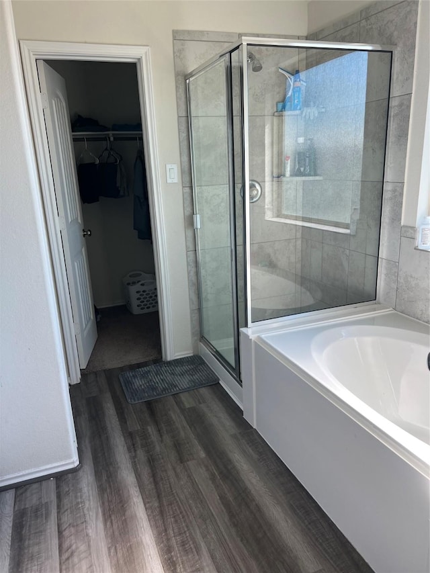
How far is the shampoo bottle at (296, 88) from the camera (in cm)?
247.9
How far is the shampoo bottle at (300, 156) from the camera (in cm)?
262.5
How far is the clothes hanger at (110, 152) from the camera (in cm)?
402.7
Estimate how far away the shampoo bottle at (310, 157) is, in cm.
259.8
